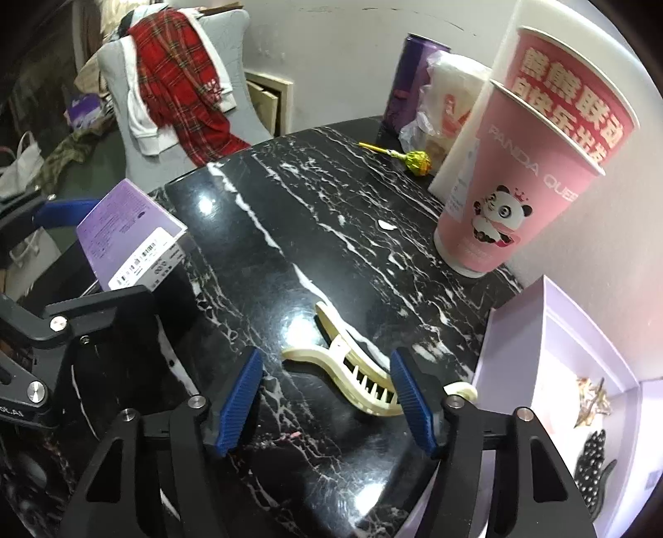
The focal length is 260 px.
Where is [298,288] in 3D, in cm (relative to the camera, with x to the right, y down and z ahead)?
(-1.8, 0.4, 15.8)

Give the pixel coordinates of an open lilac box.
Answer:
(580,373)

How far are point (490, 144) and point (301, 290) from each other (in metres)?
0.144

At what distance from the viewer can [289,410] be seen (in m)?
0.121

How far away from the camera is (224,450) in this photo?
60mm

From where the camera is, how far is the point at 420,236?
194 millimetres

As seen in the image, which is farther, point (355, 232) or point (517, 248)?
point (355, 232)

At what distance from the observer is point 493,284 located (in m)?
0.181

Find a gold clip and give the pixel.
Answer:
(593,402)

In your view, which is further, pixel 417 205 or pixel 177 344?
pixel 417 205

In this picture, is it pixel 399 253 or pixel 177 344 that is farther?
pixel 399 253

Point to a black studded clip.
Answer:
[593,464]

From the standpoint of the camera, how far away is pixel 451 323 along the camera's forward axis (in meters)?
0.158

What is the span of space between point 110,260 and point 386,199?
0.208 meters

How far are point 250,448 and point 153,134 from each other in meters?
0.714

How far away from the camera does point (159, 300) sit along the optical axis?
0.460 ft

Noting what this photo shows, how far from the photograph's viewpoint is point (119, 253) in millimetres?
94

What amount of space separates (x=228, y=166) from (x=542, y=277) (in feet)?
0.882

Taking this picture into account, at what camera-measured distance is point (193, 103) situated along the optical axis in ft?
1.622

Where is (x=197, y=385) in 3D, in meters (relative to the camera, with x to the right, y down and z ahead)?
(-0.071, 0.057, 0.119)
